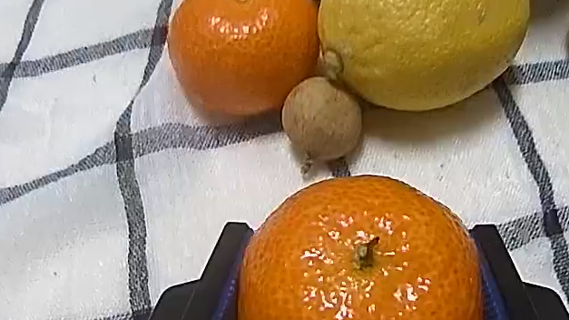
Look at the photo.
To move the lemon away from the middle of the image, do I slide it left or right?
Right.
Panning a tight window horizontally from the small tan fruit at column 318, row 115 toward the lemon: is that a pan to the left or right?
Right.
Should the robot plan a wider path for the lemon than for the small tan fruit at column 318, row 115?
Yes.
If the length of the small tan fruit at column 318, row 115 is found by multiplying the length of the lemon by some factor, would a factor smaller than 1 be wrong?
No.
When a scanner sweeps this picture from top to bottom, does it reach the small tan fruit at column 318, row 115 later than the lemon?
Yes.
